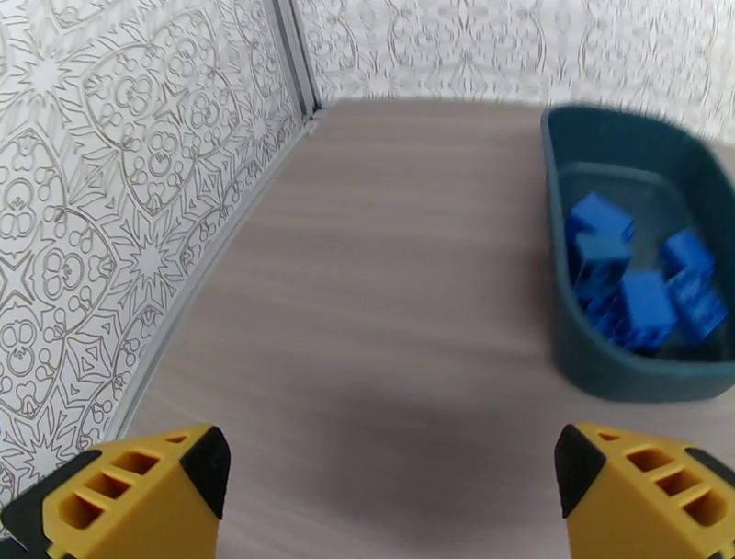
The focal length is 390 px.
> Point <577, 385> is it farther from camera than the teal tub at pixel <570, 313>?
Yes
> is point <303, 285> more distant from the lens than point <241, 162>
No
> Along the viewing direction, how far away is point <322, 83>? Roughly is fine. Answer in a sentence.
In this image, the depth of point <322, 83> is roughly 503mm.
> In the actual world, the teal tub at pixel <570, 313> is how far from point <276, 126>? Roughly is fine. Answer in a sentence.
The distance from the teal tub at pixel <570, 313> to point <276, 126> is 445mm.
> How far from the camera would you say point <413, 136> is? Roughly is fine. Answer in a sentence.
The estimated depth of point <413, 136> from the camera is 392mm.
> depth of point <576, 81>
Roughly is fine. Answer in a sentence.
Measured from the camera, point <576, 81> is 392mm away.
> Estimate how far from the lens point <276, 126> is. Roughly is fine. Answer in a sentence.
The range from the camera to point <276, 126> is 479mm.
